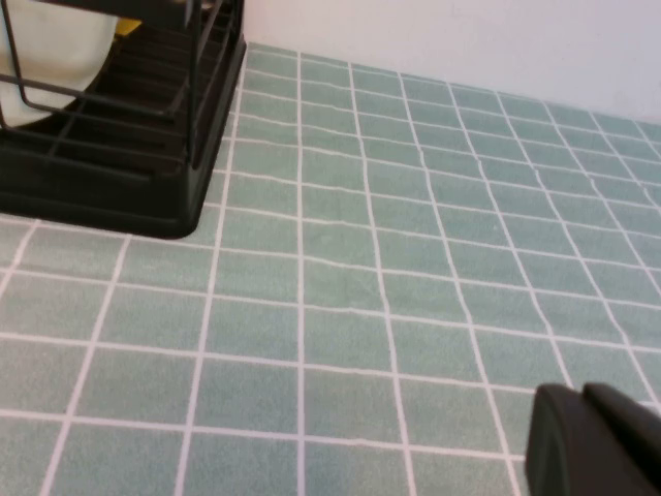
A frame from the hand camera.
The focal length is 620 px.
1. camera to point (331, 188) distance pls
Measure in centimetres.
Roughly 39.7 cm from the viewpoint.
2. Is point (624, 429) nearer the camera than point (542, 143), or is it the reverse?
Point (624, 429).
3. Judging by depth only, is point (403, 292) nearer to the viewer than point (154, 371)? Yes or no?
no
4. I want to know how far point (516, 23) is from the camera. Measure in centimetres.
Looks like 52.5 cm.
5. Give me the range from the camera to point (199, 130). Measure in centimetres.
36.1 cm or so.
